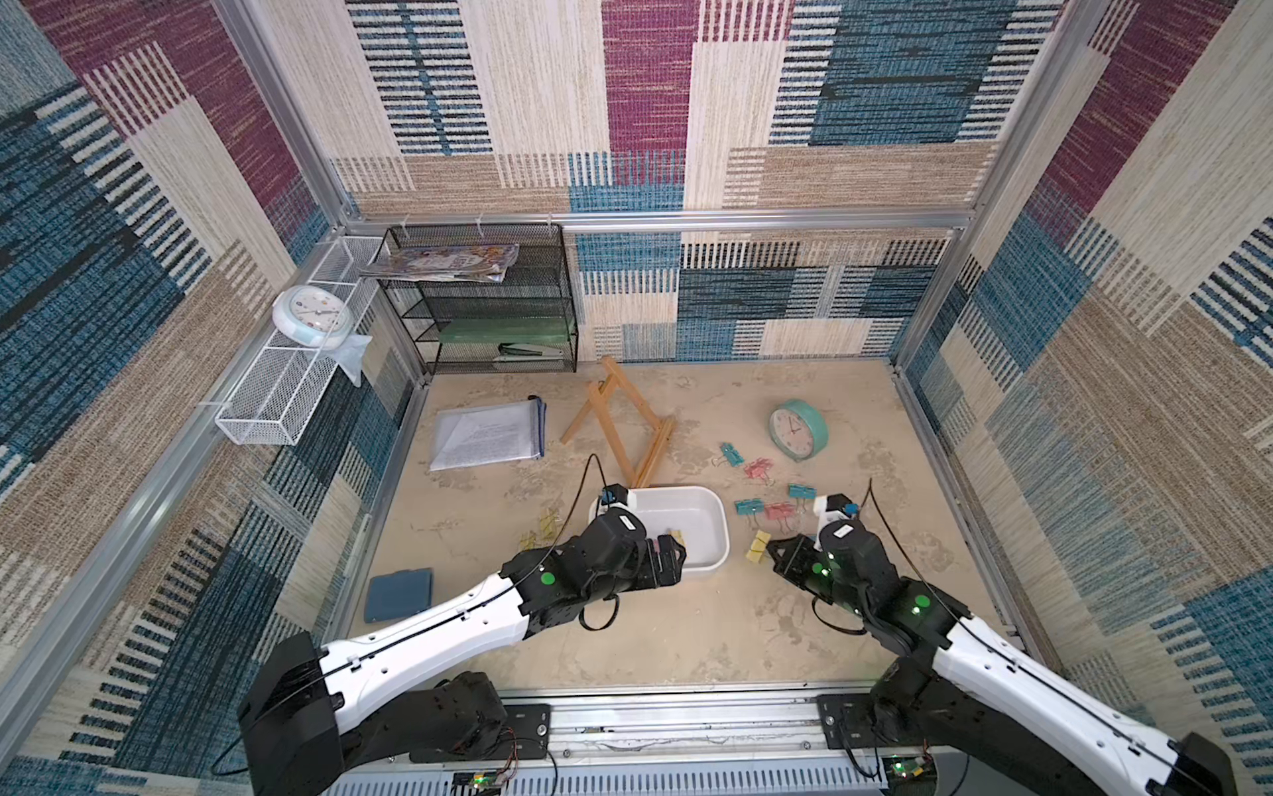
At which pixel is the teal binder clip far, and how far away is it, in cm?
(732, 456), 104.4 cm
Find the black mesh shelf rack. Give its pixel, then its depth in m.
(457, 326), 1.116 m
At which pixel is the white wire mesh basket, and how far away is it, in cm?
(319, 317), 76.8 cm
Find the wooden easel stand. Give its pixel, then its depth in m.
(598, 392), 0.874 m
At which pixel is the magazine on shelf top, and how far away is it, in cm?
(475, 263), 87.9 cm
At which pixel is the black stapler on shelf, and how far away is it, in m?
(508, 352), 1.127 m
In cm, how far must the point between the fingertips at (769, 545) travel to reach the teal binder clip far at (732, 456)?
26.6
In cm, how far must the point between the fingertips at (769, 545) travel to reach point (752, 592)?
12.6
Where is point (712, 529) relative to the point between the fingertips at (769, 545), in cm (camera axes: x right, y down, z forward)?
-7.3, 0.4, 13.5
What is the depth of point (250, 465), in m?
0.730
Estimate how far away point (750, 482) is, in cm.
101.4
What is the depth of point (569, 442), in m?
1.084
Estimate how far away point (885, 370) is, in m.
1.214
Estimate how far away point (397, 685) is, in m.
0.454
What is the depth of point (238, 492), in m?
0.704
